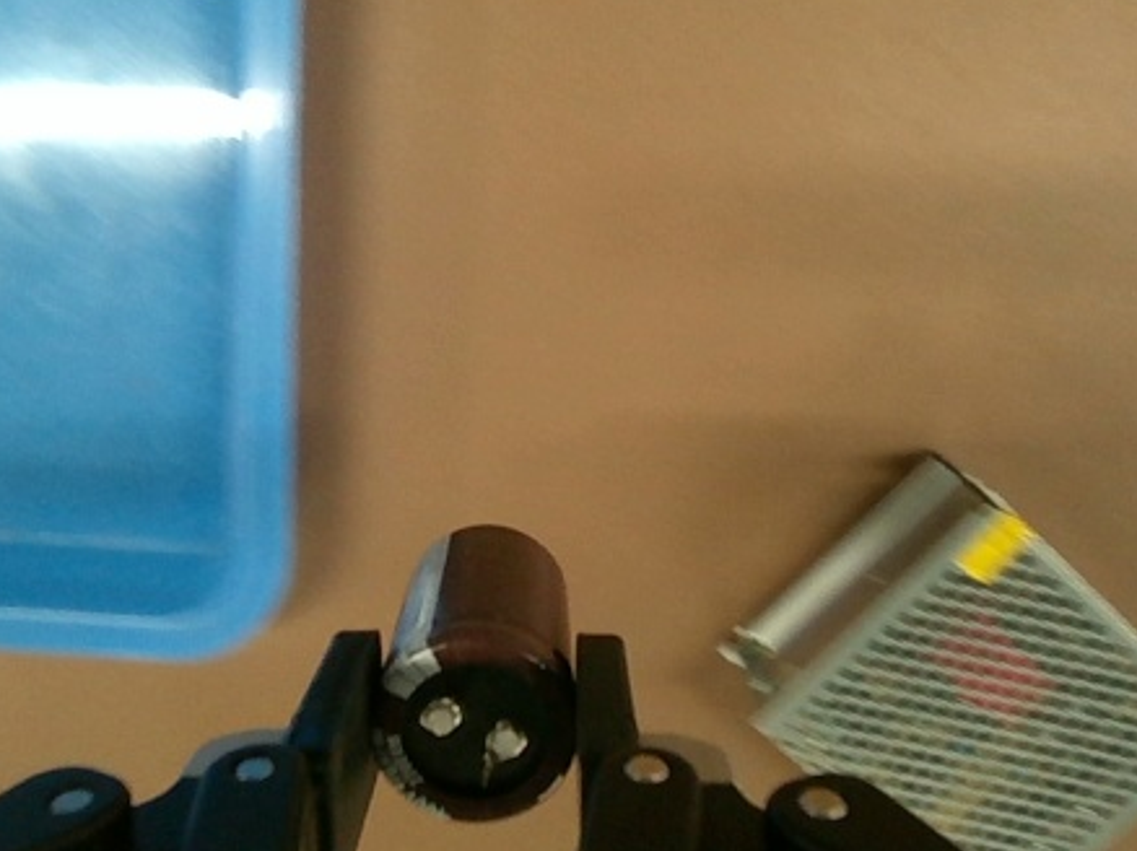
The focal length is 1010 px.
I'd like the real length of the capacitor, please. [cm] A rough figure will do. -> 5 cm.
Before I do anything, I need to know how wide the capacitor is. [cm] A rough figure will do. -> 3 cm.
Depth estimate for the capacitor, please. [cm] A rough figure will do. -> 15 cm.
